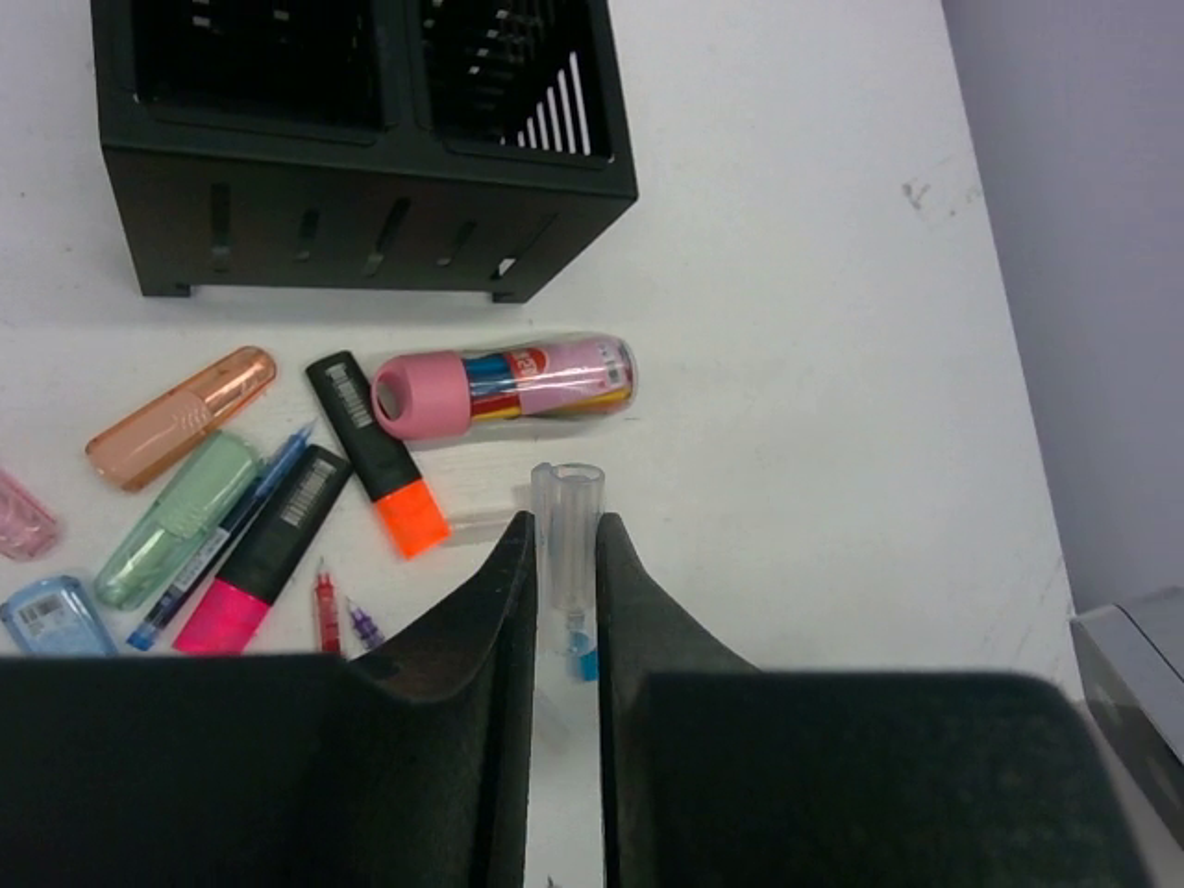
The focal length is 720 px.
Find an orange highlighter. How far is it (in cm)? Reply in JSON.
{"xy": [389, 472], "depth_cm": 34.7}
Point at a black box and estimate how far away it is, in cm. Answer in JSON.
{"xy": [298, 143], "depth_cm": 23.8}
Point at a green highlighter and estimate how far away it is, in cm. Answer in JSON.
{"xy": [215, 476], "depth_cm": 31.4}
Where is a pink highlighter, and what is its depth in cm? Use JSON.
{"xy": [30, 531], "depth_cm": 28.5}
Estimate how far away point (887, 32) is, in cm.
61.7
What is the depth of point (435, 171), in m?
0.259
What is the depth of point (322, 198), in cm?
26.2
